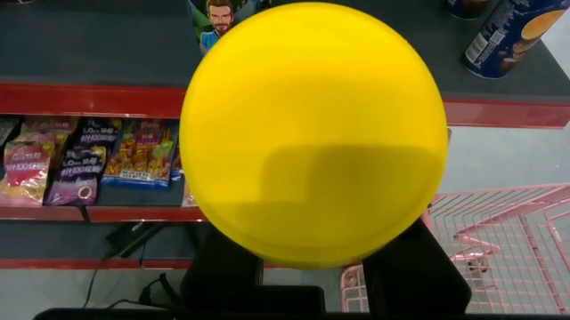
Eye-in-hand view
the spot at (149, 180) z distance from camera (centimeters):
72.5
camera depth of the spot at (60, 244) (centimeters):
105.1
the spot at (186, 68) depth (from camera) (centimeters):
38.4
